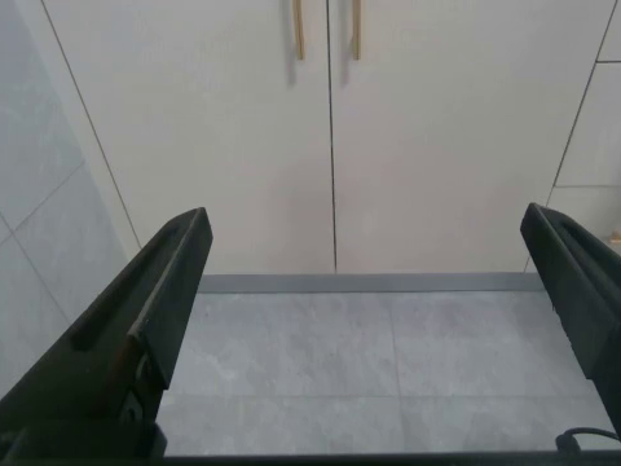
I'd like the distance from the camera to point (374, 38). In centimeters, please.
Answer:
62.0 cm
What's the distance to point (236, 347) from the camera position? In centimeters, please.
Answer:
94.3 cm
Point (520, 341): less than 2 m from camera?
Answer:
Yes
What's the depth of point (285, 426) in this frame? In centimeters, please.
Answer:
79.8 cm
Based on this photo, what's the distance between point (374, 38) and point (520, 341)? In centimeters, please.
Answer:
70.5 cm
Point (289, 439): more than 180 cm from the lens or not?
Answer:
No
